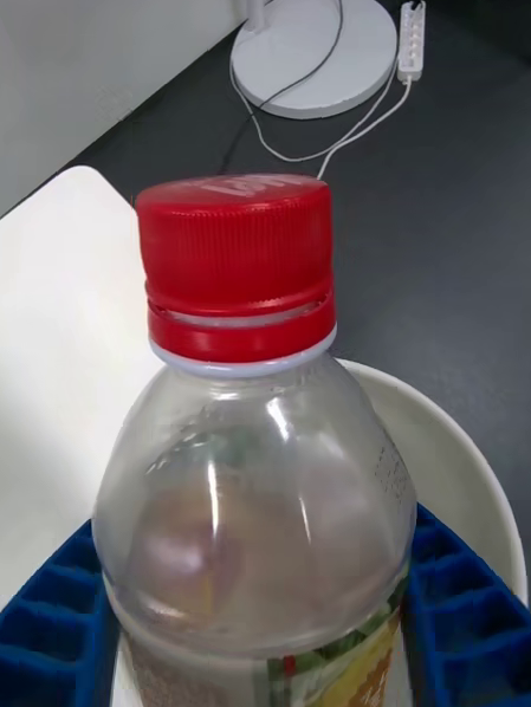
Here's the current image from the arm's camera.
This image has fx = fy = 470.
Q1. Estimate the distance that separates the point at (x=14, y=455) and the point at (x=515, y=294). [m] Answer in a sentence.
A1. They're about 1.20 m apart.

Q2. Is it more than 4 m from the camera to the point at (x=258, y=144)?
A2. nope

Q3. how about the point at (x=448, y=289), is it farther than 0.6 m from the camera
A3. yep

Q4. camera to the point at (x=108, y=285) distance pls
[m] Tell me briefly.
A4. 0.57 m or so.

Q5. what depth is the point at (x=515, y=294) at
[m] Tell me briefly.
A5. Looks like 1.22 m.

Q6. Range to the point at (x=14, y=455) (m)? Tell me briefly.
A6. About 0.52 m.

